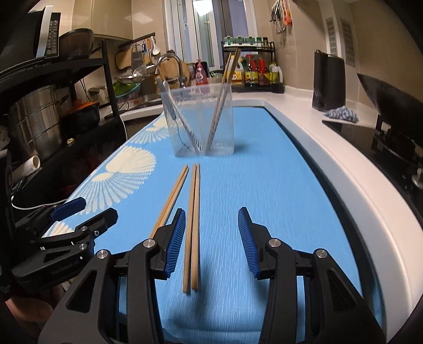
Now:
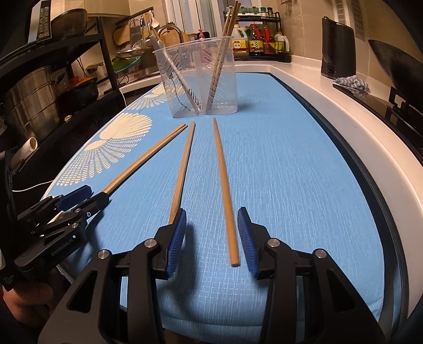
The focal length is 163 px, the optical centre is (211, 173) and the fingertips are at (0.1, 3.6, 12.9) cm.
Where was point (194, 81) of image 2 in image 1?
[194, 117]
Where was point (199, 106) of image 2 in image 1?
[200, 147]
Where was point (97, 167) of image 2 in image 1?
[107, 200]
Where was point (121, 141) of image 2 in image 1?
[128, 177]
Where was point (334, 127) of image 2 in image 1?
[321, 170]
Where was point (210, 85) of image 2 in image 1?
[210, 129]
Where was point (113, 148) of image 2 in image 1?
[120, 182]
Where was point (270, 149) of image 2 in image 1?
[262, 192]
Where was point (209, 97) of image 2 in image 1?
[208, 140]
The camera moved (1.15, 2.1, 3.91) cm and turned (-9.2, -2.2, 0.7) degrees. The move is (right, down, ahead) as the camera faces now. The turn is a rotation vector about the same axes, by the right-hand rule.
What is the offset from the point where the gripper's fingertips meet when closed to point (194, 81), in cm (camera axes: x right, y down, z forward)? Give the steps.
Match in image 1: (194, 117)
Lens distortion: too large to triangulate
Estimated depth ≈ 26.8 cm
Right of the camera ≈ -3.2 cm
Down from the camera ≈ -17.2 cm
Offset = (right, down, depth) - fingertips = (-3.2, -17.2, 26.8) - (0.1, 3.6, 12.9) = (-3.3, -20.8, 13.9) cm
If I closed now, would that point be between the fingertips? no
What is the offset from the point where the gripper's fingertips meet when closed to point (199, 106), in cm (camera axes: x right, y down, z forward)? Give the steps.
Match in image 1: (200, 147)
Lens distortion: too large to triangulate
Estimated depth ≈ 30.1 cm
Right of the camera ≈ -2.2 cm
Down from the camera ≈ -13.1 cm
Offset = (right, down, depth) - fingertips = (-2.2, -13.1, 30.1) - (0.1, 3.6, 12.9) = (-2.3, -16.7, 17.2) cm
If I closed now, would that point be between the fingertips? no
